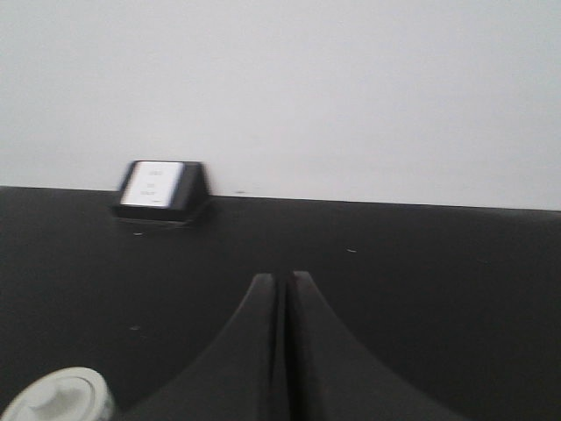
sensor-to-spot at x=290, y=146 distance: 26.9 in
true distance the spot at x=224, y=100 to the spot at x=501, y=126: 15.5 in
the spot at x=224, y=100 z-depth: 26.6 in
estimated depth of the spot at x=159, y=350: 18.1 in
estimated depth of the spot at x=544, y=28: 19.3 in
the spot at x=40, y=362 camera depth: 18.4 in
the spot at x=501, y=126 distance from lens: 22.3 in
